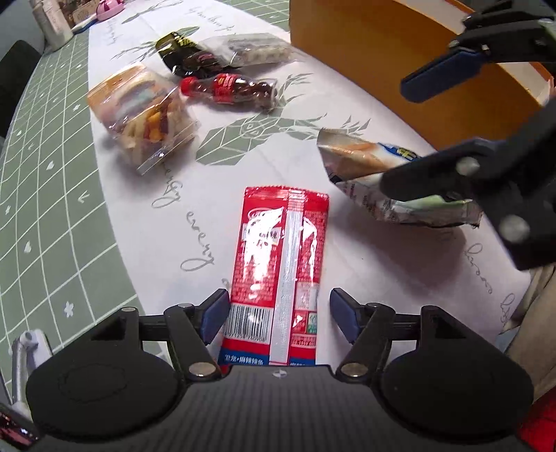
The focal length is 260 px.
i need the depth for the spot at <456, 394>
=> 0.041 m
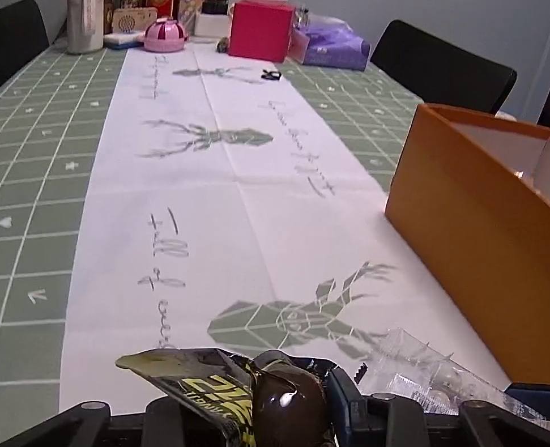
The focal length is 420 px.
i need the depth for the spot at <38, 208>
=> 0.330 m
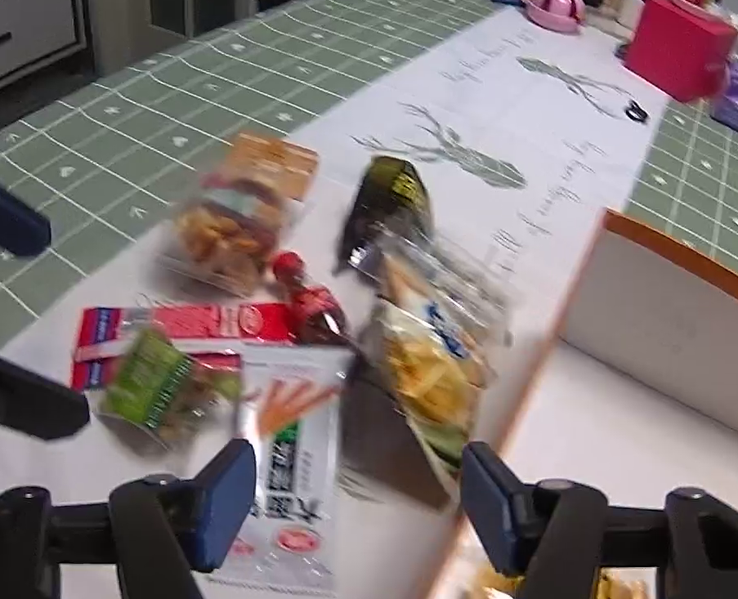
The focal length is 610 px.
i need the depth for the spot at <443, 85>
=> 0.651 m
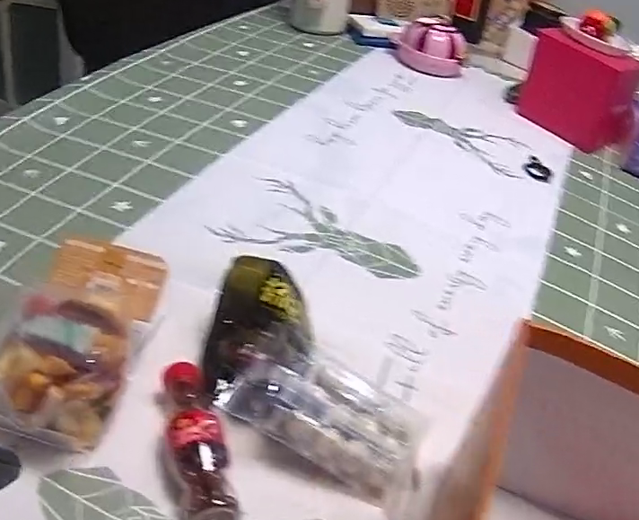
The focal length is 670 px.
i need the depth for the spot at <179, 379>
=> 0.351 m
